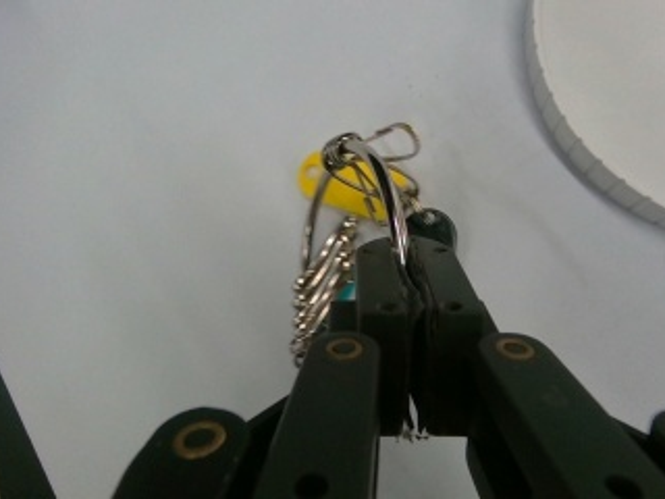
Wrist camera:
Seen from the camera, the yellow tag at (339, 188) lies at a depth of 0.183 m.
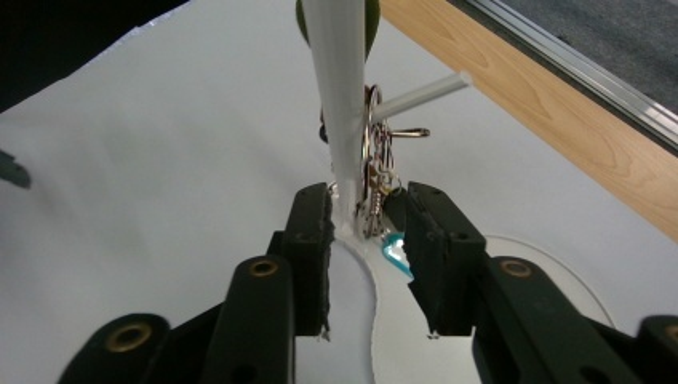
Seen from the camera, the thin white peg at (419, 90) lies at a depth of 0.152 m.
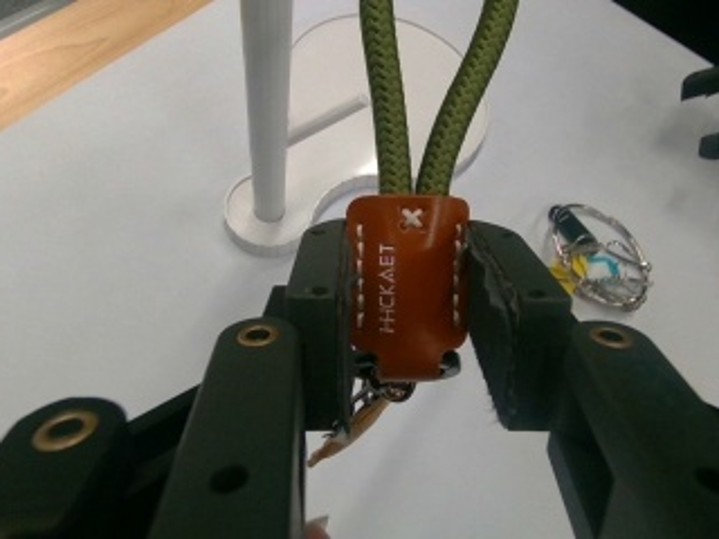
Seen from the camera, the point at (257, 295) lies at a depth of 0.312 m.
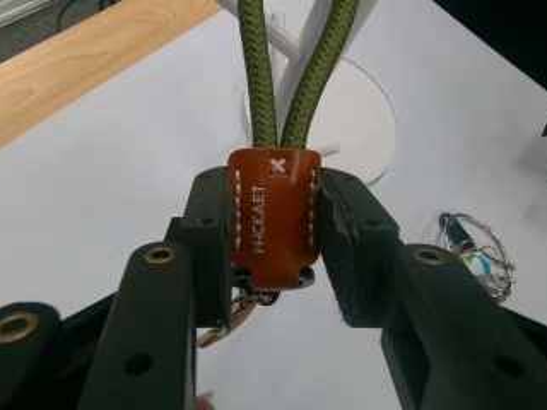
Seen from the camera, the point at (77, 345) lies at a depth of 0.067 m.
